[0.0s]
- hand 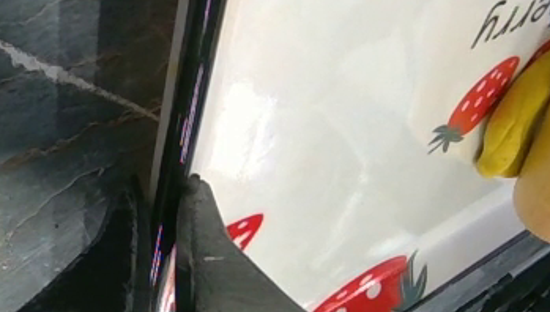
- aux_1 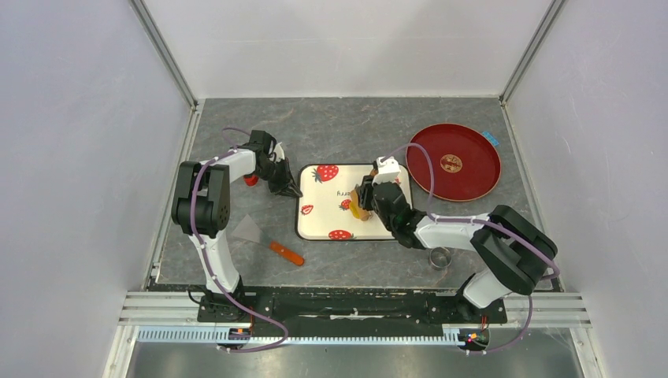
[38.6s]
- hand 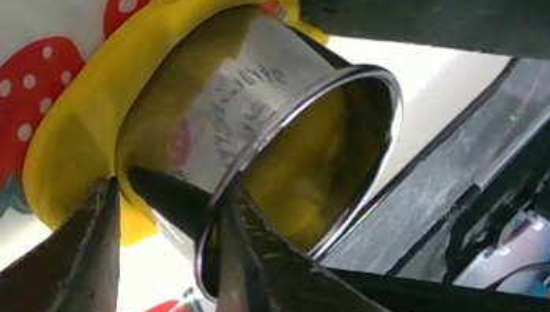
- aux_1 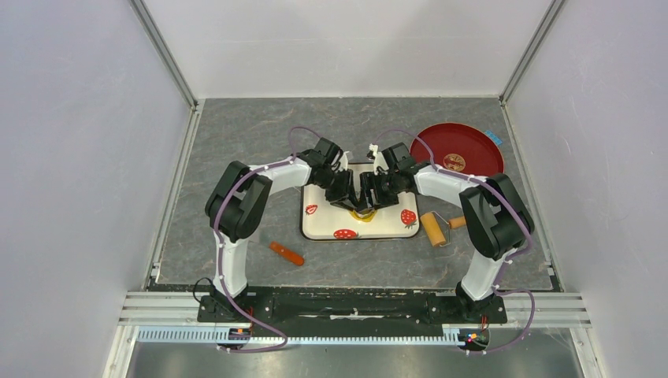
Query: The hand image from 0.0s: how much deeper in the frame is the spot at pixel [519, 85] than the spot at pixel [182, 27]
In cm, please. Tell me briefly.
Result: 15 cm farther.
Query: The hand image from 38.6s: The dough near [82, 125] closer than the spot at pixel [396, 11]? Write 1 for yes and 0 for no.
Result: 1
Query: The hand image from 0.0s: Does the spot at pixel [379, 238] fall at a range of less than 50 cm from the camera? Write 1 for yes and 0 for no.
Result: 1
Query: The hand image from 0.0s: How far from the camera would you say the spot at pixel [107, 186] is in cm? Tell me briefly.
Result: Roughly 15 cm.
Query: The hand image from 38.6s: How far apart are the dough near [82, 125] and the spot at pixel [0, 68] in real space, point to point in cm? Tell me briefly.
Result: Close to 2 cm.
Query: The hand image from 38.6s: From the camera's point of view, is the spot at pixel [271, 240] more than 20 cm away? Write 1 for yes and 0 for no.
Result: 0
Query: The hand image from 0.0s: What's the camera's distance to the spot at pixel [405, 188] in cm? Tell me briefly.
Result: Roughly 26 cm.
